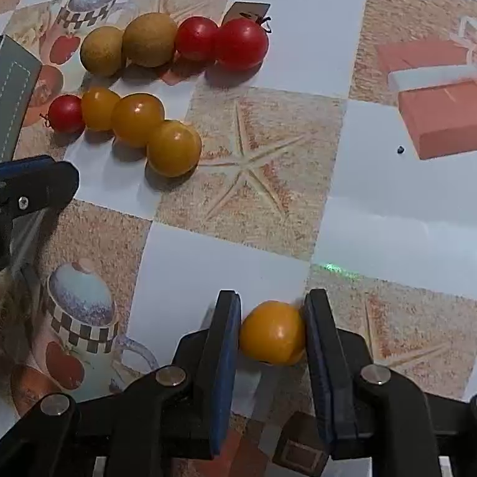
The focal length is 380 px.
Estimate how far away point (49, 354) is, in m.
0.155
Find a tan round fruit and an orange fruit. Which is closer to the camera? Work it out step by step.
Tan round fruit: pixel (149, 36), depth: about 14.8 cm
Orange fruit: pixel (273, 336), depth: about 11.1 cm
Comparison: 11.1 < 14.8
Closer to the camera: orange fruit
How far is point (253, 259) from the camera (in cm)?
13.8
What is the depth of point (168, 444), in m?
0.061
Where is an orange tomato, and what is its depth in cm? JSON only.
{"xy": [135, 117], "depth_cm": 14.4}
